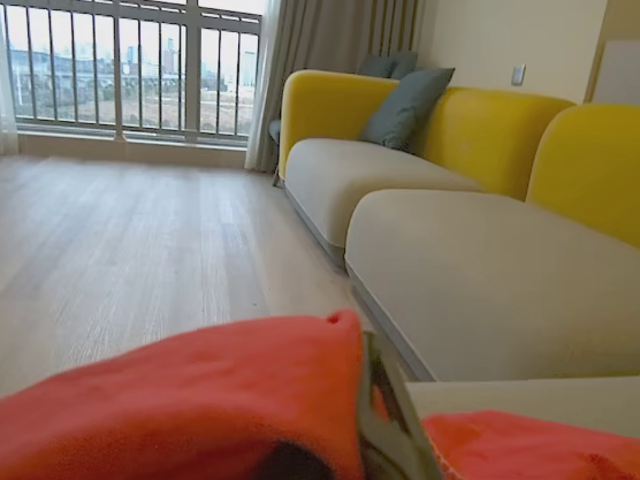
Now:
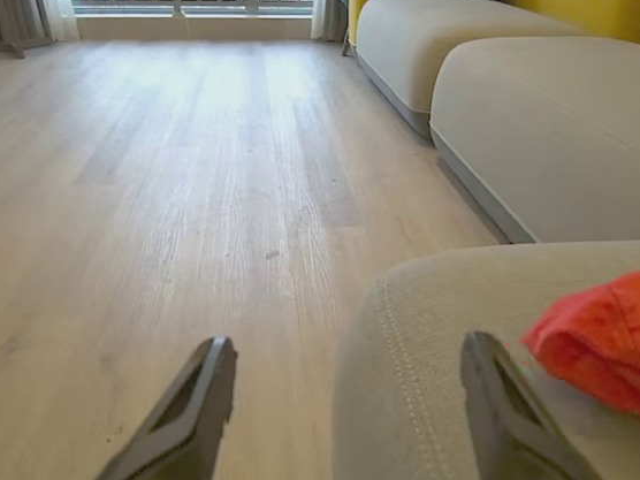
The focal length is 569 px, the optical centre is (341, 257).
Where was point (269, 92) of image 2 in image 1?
[201, 217]
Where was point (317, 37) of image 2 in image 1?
[250, 167]
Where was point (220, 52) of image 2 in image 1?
[156, 176]
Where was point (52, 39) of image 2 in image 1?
out of view
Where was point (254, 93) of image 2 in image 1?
[186, 217]
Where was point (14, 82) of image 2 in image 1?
out of view
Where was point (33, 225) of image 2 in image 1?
out of view
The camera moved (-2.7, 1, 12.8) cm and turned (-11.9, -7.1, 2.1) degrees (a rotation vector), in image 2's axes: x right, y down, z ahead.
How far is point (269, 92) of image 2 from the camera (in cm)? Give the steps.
Same point in image 1: (201, 217)
Lens distortion: small
With the camera's turn undone = (201, 217) rotated by (11.9, 7.1, -2.1) degrees = (267, 101)
Disparity in y = 101 - 92 = 9 px, too small to triangulate
Estimated depth ≈ 243.1 cm
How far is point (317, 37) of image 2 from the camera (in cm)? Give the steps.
Same point in image 1: (250, 167)
Lens distortion: small
With the camera's turn undone = (250, 167) rotated by (11.9, 7.1, -2.1) degrees = (313, 44)
Disparity in y = 44 - 37 = 7 px, too small to triangulate
Estimated depth ≈ 362.6 cm
